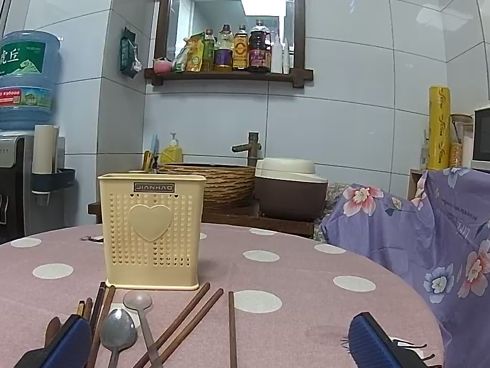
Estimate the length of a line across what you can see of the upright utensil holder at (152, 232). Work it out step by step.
True size ≈ 13.0 cm
Opposite edges: (103, 229), (200, 233)
Apparent size = √((200 - 103)² + (233 - 229)²) = 97 px
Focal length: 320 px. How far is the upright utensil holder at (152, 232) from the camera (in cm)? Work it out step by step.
Depth = focal length × true size / apparent size = 320 × 13.0 / 97 = 42.9 cm
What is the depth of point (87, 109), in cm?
110.3
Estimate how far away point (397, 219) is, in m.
0.880
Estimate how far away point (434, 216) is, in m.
0.953
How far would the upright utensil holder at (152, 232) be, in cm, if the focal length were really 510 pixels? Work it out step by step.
Depth = focal length × true size / apparent size = 510 × 13.0 / 97 = 68.4 cm
